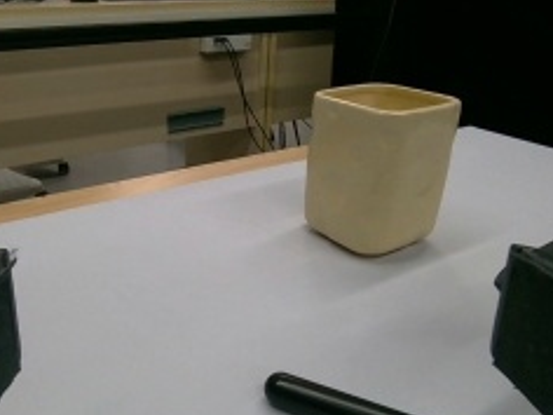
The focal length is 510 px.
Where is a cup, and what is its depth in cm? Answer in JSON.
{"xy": [385, 125], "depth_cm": 32.8}
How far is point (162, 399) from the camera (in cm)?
25.6
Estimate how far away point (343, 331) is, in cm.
30.3
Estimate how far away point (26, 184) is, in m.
1.896
